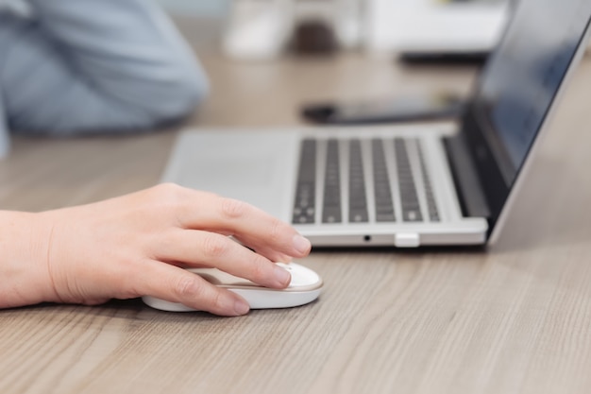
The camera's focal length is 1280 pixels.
(1) From the camera's viewpoint, is the laptop keyboard at (361, 181) closer in than the white computer mouse at (253, 291)? Reply YES or NO.
Solution: NO
(2) what is distance of the dark object on desk at (386, 111) to the camera
Reply in plain English.
Solution: About 117cm from the camera.
(3) camera to the surface at (296, 244) distance pls
Reply in plain English.
Solution: 77cm.
(4) Between the surface at (102, 273) and the surface at (75, 131), what's closest to the camera? Reply in plain English.
Solution: Looks like the surface at (102, 273).
(5) Guess how far the surface at (239, 298) is from the lens. Reply in plain English.
Solution: 76cm or so.
